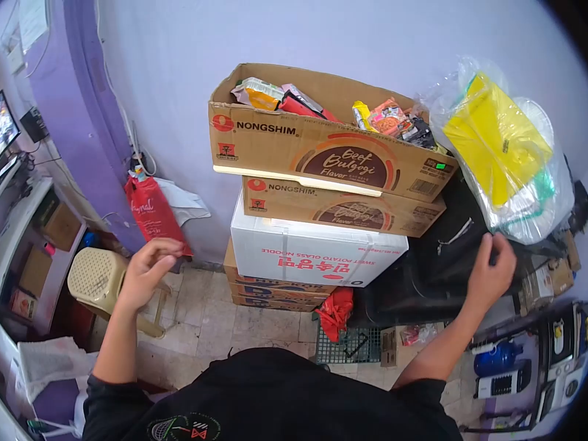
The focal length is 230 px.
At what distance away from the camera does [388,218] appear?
55.8cm

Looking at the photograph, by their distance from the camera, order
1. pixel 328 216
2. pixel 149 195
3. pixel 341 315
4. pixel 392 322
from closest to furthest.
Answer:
pixel 328 216, pixel 149 195, pixel 392 322, pixel 341 315

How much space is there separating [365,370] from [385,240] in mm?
1084

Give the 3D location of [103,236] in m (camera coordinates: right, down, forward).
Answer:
(-1.357, 0.110, 1.192)

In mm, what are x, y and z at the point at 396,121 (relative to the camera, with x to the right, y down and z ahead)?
(269, -253, 501)

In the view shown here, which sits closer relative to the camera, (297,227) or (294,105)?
(294,105)

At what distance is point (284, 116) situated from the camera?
341 millimetres

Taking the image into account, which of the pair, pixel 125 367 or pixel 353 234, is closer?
pixel 125 367

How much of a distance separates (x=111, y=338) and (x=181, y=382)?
1.108 metres

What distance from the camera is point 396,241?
60.5 cm

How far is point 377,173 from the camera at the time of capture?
43.6cm

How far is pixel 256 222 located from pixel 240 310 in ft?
3.125

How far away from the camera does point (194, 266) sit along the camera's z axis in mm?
1414

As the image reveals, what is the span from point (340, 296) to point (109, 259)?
111.0 centimetres

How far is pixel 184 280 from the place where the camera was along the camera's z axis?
135.8 cm

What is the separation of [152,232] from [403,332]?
1320 mm

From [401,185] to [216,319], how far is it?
1.270m

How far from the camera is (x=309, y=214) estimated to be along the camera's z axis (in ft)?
1.836

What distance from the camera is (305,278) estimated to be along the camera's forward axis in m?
0.804

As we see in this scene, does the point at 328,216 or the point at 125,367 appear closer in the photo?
the point at 125,367

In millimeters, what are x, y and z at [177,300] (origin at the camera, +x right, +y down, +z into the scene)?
(-762, 533, 1281)

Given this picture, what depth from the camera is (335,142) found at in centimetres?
38.2

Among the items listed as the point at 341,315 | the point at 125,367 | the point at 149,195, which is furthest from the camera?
the point at 341,315
